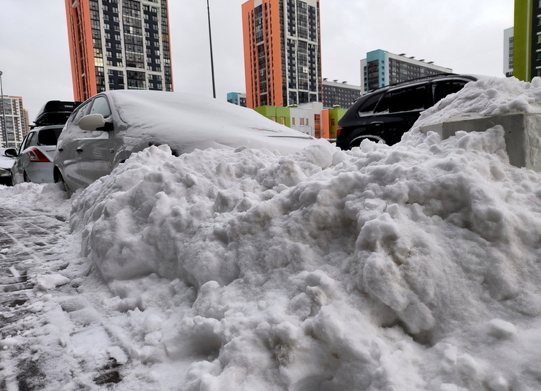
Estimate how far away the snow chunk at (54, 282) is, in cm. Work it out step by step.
Endpoints: (35, 283), (69, 279)
Real size ≈ 24.3 cm
Size in the image = √((69 − 35)² + (283 − 279)²) = 34 px
Focal length ≈ 390 px
Depth = focal length × real size ÷ size in the image = 390 × 24.3 ÷ 34 = 278.7 cm
